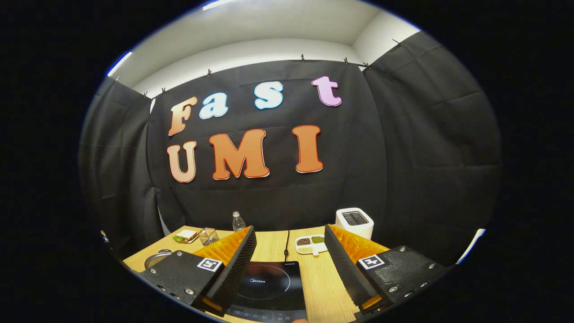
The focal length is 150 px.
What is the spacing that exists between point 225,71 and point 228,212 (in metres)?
1.231

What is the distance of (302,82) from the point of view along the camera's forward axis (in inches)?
32.96

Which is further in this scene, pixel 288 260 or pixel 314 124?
pixel 314 124

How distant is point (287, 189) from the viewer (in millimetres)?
848

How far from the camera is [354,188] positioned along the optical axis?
85.2 cm

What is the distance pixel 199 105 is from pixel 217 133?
0.326 m

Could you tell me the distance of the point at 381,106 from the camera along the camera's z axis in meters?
0.808

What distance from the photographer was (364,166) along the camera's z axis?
84.9 centimetres

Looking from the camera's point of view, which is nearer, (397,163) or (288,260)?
(288,260)

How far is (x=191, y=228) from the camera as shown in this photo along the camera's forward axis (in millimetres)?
759

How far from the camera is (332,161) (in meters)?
0.848

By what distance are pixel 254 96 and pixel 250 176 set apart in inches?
23.50

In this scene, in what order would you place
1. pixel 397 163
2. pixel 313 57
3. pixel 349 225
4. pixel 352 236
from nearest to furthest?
pixel 352 236 < pixel 349 225 < pixel 397 163 < pixel 313 57

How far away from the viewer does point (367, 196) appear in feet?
2.800

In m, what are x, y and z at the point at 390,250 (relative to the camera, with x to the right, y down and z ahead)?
(0.070, 0.067, 0.061)

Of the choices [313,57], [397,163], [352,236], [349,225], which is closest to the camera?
[352,236]

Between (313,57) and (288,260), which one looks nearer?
(288,260)

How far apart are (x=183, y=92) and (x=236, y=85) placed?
0.544 metres

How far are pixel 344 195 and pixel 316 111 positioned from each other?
2.078 feet

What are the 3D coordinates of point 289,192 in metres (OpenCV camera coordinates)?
(0.005, 0.188, 0.848)

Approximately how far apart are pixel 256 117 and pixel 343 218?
0.793m

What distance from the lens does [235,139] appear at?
83.2cm

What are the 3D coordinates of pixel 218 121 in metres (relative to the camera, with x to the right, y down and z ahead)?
(-0.459, -0.322, 0.825)
